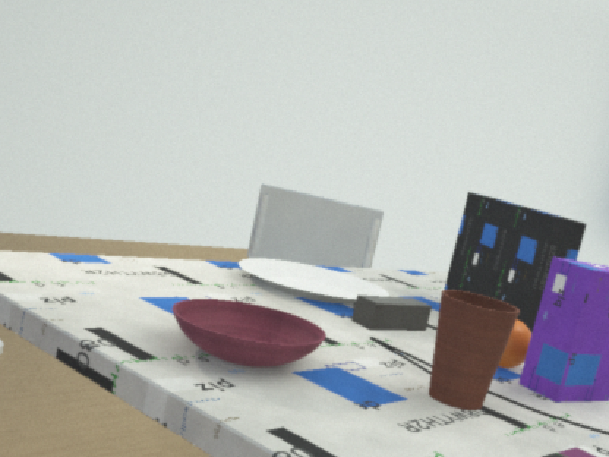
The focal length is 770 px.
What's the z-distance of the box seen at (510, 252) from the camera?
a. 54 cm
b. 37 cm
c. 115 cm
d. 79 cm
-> c.
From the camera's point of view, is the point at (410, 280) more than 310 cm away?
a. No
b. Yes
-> a.
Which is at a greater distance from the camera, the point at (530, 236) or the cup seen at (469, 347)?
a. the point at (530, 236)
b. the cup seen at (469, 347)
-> a.
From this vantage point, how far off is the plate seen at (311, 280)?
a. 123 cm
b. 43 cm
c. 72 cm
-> a.
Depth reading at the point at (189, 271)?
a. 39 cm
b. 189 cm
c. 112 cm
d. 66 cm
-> c.
